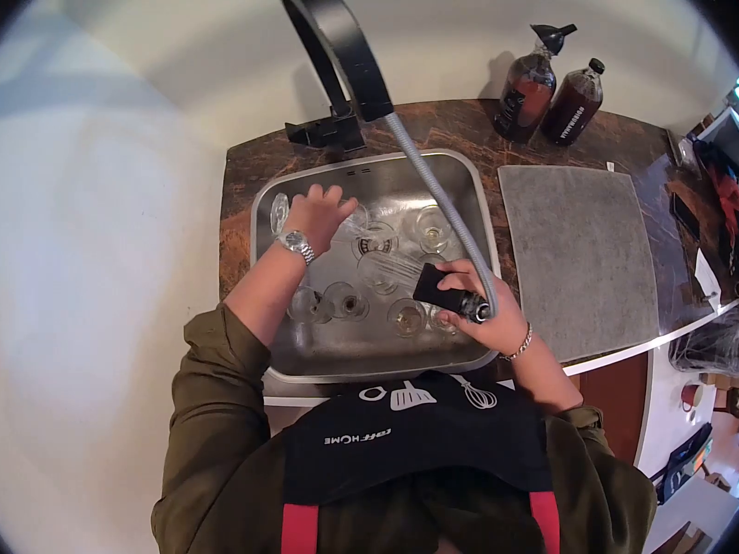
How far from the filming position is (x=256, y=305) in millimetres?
313

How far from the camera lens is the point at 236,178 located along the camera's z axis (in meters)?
0.590

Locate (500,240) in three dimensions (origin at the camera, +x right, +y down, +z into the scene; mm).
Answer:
(240, -69, 481)

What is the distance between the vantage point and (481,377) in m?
0.463

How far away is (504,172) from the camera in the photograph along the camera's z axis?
19.17 inches

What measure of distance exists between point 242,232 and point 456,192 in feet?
1.558

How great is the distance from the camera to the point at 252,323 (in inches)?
12.06

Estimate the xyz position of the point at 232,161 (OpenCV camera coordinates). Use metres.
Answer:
(-0.335, -0.289, 0.603)

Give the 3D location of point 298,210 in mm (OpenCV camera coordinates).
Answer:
(-102, -97, 396)

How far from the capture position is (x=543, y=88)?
13.26 inches

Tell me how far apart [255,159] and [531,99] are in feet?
1.945

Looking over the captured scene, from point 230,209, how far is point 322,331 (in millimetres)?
363

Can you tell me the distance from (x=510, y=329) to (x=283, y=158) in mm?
557

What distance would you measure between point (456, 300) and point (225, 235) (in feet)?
1.658

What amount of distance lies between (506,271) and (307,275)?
0.444 meters

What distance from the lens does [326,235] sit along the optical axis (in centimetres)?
41.4

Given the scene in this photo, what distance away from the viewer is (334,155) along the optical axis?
1.828 ft

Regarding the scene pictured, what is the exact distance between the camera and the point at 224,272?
559mm
